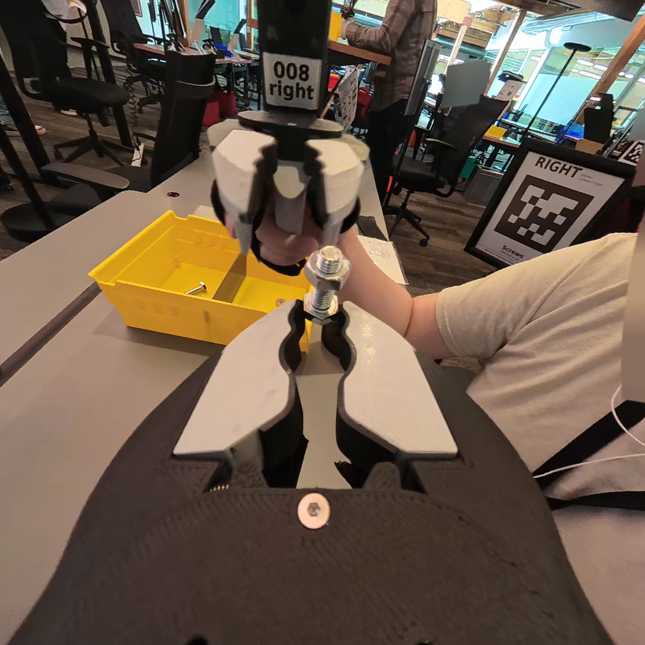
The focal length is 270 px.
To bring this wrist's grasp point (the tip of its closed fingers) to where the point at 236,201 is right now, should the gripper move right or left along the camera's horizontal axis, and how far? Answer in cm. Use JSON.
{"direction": "left", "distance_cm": 3.5}

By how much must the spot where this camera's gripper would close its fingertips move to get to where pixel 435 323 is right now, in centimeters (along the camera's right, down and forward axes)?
(15.3, 1.0, 22.1)

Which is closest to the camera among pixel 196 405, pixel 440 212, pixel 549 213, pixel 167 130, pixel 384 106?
pixel 196 405

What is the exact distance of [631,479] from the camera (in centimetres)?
22.0

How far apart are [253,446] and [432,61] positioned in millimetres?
2097

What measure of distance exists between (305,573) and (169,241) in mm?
571

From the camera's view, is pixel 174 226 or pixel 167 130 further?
pixel 167 130

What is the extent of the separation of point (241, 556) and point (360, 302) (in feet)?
1.06

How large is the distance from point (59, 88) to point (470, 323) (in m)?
3.00

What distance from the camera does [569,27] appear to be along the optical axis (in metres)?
4.66

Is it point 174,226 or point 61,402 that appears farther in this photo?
point 174,226

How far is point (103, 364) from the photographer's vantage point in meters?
0.37

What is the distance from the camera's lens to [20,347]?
0.36m

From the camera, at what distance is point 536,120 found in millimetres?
4997

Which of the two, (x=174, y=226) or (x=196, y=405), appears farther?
(x=174, y=226)

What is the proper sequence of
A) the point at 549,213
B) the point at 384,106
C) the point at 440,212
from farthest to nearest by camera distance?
the point at 440,212
the point at 384,106
the point at 549,213

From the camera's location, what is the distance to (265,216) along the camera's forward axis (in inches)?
7.97

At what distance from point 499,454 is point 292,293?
0.51 meters

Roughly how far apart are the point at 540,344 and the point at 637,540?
0.17 m

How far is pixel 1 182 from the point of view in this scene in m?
1.76

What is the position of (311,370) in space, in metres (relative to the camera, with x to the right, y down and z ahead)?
(-0.017, 0.076, 0.431)

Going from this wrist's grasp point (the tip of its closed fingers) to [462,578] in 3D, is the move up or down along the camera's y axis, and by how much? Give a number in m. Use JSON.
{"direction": "down", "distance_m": 0.049}

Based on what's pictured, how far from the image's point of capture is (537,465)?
10.87 inches

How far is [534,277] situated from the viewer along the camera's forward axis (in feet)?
1.01

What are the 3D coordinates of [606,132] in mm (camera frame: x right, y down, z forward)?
(2170, -1452, 2065)

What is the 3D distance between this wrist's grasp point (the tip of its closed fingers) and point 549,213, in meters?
0.82

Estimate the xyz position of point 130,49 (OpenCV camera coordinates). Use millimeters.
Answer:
(-2219, -3165, 3134)
